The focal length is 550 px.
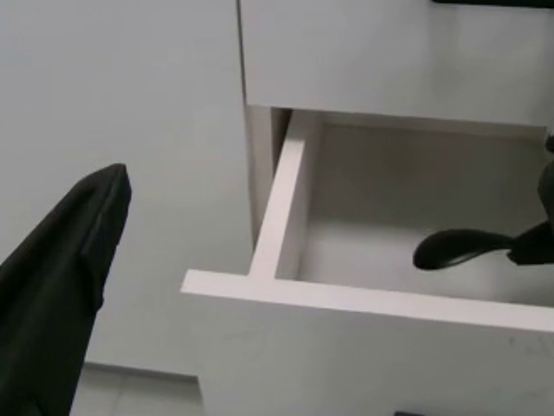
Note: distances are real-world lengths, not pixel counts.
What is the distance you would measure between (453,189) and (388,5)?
28.6cm

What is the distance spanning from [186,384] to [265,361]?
46.7 centimetres

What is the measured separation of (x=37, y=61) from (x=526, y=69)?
37.3cm

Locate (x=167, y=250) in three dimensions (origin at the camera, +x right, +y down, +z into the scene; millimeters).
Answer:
(-109, 43, 559)

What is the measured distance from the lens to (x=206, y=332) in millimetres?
332

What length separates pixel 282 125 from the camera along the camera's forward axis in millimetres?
476

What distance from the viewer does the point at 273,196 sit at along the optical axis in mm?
415

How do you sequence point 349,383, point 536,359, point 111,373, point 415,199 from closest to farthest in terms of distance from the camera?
1. point 536,359
2. point 349,383
3. point 415,199
4. point 111,373

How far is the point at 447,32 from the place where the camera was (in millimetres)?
382

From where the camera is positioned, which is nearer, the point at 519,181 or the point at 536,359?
the point at 536,359

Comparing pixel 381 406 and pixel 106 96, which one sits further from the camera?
pixel 106 96

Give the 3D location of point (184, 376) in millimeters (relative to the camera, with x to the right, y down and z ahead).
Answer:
(-128, 236, 772)

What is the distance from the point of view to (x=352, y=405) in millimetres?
361

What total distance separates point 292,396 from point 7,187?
1.150ft

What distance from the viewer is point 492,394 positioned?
0.330 meters

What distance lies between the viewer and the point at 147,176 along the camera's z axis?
0.502 m

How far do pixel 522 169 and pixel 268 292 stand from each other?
0.437 meters

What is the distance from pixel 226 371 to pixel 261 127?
0.657ft

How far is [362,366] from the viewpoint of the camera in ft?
1.085

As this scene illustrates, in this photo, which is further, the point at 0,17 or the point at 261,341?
the point at 0,17

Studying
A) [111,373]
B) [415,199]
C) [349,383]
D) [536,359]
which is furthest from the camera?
[111,373]

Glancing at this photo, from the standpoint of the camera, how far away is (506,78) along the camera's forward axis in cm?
39.7

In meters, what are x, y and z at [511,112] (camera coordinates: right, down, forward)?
(0.178, -0.073, 0.413)
